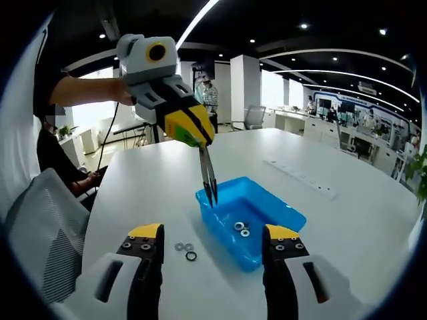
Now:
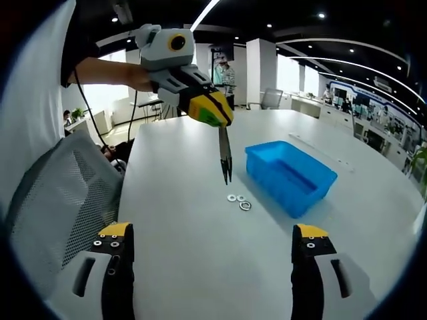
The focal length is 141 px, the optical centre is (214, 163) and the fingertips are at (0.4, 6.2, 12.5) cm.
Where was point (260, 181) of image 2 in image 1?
[212, 227]
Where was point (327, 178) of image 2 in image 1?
[295, 222]
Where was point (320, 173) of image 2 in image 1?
[287, 215]
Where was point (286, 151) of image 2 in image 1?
[249, 189]
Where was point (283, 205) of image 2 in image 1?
[235, 256]
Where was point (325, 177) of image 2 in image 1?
[292, 220]
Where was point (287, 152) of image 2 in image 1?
[250, 189]
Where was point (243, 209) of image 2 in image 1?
[188, 259]
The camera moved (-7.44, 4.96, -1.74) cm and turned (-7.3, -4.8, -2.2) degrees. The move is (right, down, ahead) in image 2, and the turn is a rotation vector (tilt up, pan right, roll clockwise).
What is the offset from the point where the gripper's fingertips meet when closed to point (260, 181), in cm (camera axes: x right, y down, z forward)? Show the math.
In image 1: (212, 227)
Lens distortion: too large to triangulate
Depth: about 25.6 cm
Right of the camera: about 8.8 cm
Down from the camera: about 3.4 cm
From the fingertips = (right, down, depth) - fingertips = (8.8, 3.4, 25.6) - (0.4, 6.2, 12.5) = (8.4, -2.8, 13.1) cm
Between the fingers? no
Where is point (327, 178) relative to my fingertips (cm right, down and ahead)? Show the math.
In image 1: (295, 222)
Lens distortion: too large to triangulate
Depth: about 20.8 cm
Right of the camera: about 21.9 cm
Down from the camera: about 3.0 cm
From the fingertips = (right, down, depth) - fingertips = (21.9, 3.0, 20.8) - (0.4, 6.2, 12.5) = (21.5, -3.2, 8.3) cm
Between the fingers? no
